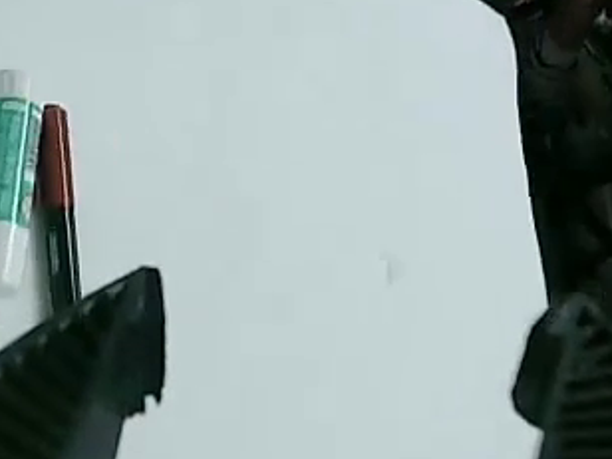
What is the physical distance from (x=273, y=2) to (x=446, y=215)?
0.154 m

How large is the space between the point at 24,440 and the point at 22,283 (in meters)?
0.236

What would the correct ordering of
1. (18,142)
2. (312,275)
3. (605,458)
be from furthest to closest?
(312,275) → (18,142) → (605,458)

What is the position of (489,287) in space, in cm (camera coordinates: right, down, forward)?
(10.2, 3.2, 51.7)

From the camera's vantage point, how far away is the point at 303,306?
16.43 inches

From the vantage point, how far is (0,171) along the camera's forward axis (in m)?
0.319

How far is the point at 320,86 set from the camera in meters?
0.474

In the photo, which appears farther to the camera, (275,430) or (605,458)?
(275,430)

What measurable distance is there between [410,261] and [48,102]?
0.213 m

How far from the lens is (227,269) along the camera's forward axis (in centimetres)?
39.3

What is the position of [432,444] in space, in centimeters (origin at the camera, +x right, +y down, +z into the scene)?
(6.0, 10.2, 44.6)

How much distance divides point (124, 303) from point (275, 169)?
1.028 feet

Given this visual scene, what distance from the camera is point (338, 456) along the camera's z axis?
406 millimetres

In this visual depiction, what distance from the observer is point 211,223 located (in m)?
0.394

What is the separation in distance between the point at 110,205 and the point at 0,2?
9.4cm

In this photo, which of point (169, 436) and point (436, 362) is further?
point (436, 362)

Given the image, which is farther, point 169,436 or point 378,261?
point 378,261

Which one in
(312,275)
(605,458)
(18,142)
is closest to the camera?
(605,458)

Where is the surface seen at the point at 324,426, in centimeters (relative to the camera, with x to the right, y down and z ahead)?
(0.8, 8.7, 40.5)

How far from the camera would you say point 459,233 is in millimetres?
514

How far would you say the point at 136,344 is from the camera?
0.120 metres

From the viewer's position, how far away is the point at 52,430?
9.9 cm

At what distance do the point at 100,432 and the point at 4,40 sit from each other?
27.5 centimetres
